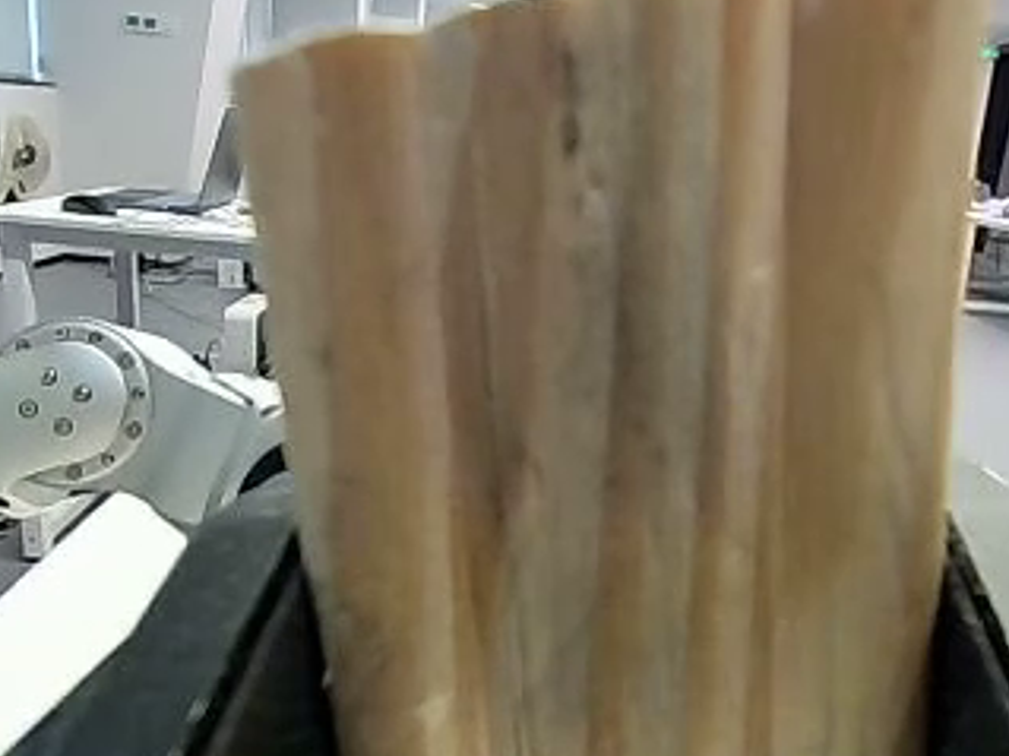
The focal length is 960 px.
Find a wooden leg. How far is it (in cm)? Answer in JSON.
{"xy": [618, 241], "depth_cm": 6.3}
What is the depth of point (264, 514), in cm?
7.7
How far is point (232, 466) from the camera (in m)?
0.299
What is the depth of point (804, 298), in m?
0.064
